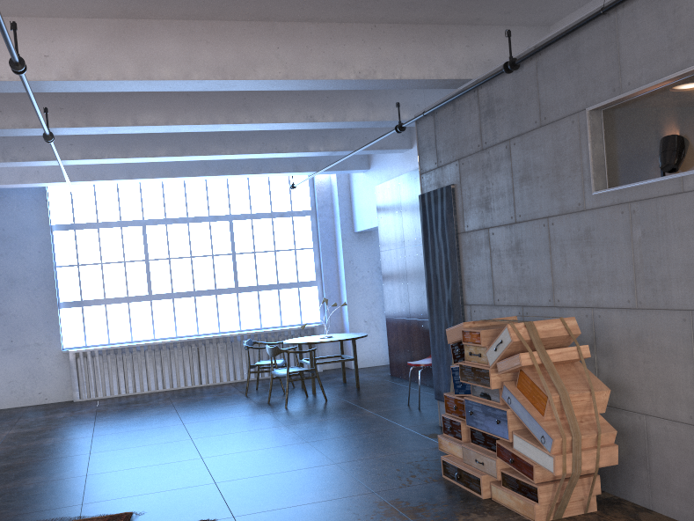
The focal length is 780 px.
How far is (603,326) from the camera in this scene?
5400mm

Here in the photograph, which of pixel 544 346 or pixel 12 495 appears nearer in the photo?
pixel 544 346

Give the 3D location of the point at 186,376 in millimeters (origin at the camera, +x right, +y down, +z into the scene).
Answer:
(-2795, 2023, 13585)

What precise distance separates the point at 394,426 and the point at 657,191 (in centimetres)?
461

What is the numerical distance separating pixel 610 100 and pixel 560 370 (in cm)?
182

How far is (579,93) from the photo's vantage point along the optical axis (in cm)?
552

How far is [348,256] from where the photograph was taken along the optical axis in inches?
564

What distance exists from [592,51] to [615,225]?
1.20 meters

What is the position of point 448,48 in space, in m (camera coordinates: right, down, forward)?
(0.95, -1.98, 7.39)

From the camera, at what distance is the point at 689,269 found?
456 cm

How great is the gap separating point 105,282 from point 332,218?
4211 mm

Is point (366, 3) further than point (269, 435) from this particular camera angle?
No

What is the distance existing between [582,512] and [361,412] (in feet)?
15.7

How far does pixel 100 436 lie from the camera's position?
9.58 metres

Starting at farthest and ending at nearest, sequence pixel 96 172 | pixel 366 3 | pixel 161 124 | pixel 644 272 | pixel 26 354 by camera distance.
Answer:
pixel 26 354, pixel 96 172, pixel 161 124, pixel 366 3, pixel 644 272

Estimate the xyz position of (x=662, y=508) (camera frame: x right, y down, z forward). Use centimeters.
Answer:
(204, 159, 490)

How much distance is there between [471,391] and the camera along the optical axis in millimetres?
5964

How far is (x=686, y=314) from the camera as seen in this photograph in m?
4.60

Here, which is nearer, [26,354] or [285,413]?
[285,413]

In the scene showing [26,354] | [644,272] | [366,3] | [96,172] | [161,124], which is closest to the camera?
[644,272]

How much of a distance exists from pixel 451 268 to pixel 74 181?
6.75 m

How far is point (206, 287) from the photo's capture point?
14.1 metres

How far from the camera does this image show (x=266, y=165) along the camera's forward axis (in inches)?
501
